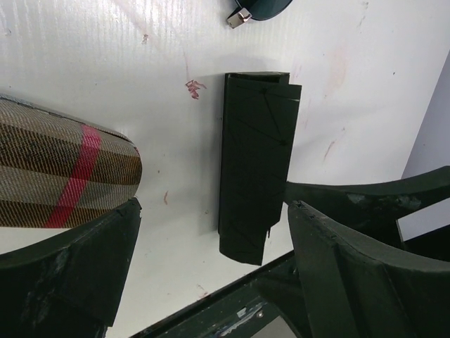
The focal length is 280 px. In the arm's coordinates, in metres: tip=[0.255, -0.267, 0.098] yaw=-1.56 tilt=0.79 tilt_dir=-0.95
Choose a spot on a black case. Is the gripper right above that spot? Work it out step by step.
Black case: pixel (254, 163)
Where the gripper would land: (148, 160)
Error right in the image ≈ 0.073 m
Error up in the image ≈ -0.009 m
Image right, in the arm's axes = (cos(yaw), sin(yaw)) = (cos(-1.56), sin(-1.56)) = (0.011, -1.000)
Image up, in the arm's axes = (-sin(yaw), cos(yaw)) = (1.000, 0.011)
Move = error right * image right + error up * image up = 0.073 * (0.011, -1.000) + (-0.009) * (1.000, 0.011) = (-0.008, -0.073) m
Goal = tip + move = (0.255, -0.267) + (-0.008, -0.073) = (0.247, -0.340) m
Length of the move = sqrt((-0.008)^2 + (-0.073)^2) = 0.073 m
Lined up (within 0.02 m)? 0.073 >= 0.02, so no
